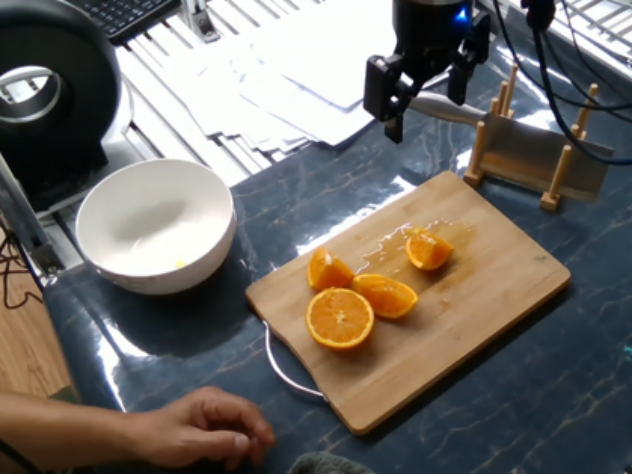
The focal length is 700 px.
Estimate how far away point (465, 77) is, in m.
0.74
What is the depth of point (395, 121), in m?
0.71
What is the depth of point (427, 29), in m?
0.62
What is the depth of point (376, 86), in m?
0.66
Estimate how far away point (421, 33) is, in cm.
63.0
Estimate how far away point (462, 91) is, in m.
0.75
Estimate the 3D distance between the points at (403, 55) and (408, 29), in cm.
2.7
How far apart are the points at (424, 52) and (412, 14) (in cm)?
5.0
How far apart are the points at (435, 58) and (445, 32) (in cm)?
3.9
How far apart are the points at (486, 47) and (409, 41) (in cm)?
11.6
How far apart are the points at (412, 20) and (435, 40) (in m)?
0.03
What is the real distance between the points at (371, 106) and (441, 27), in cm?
10.3
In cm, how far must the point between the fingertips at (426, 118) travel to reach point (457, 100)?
4.3
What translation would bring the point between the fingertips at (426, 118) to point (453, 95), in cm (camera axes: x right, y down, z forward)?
3.0, -2.8, 1.5
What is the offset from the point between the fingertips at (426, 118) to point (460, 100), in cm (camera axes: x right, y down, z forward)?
3.8, -2.1, 0.8
